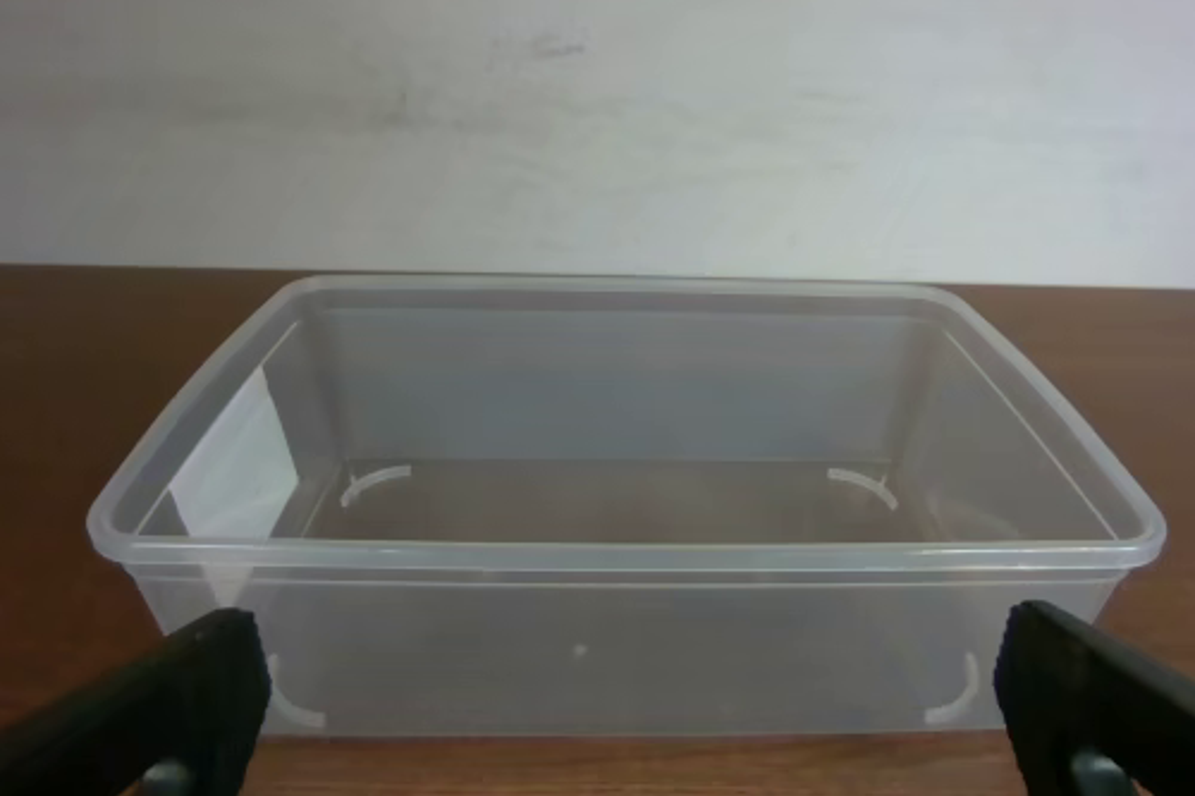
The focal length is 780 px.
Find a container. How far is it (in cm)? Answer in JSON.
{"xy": [584, 505], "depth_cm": 38.5}
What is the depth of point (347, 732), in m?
0.273
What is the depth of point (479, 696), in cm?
26.1
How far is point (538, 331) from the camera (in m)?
0.375
